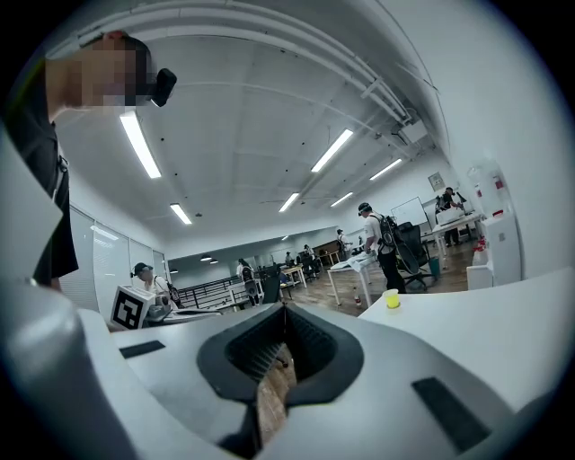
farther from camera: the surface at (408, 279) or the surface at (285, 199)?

surface at (285, 199)

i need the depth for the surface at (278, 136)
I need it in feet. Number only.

8.4

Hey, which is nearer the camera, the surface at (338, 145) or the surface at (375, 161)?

surface at (338, 145)

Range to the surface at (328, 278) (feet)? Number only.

15.0

